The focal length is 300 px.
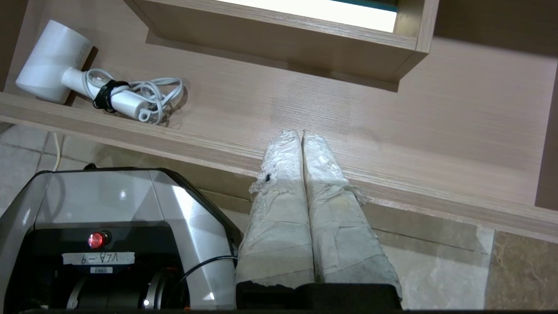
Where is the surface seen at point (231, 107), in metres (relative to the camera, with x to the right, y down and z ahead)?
(-0.081, -0.084, 0.506)

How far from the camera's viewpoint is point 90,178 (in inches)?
19.96

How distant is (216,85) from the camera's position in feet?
1.674

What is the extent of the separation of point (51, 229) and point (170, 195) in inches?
8.41

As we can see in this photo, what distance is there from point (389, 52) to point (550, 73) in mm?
325

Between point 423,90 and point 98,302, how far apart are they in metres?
0.694

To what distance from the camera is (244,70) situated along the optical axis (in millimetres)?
512

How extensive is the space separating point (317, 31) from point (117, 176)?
1.315 ft

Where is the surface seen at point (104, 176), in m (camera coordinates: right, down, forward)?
(-0.301, 0.033, 0.507)

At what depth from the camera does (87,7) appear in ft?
1.739

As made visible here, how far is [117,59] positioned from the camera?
0.518 m

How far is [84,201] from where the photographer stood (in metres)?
0.503

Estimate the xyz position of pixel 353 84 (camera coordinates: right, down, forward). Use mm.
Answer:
(126, -123, 505)

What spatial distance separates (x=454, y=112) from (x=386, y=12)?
0.696 ft

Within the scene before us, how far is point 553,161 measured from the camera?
1.551 ft

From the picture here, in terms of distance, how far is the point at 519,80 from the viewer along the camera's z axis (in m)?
0.503

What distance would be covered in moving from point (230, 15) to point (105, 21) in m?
0.283

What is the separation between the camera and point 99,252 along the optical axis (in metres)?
0.499
